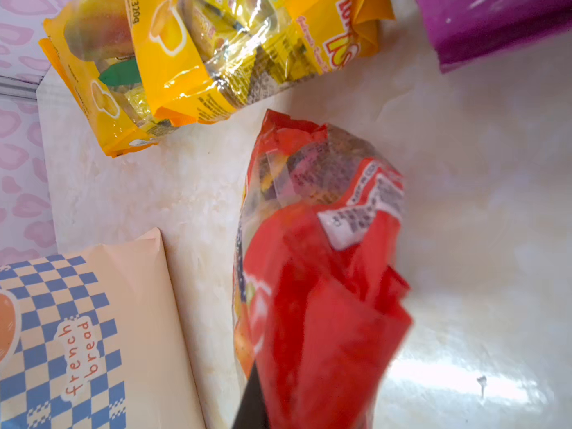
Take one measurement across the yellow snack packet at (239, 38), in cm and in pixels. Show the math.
Physical span ≈ 13.5 cm
Opposite edges: (132, 38), (376, 38)
Apparent span = 376 - 132 = 244 px
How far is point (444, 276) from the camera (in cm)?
15.4
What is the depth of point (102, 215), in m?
0.434
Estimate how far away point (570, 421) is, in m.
0.127
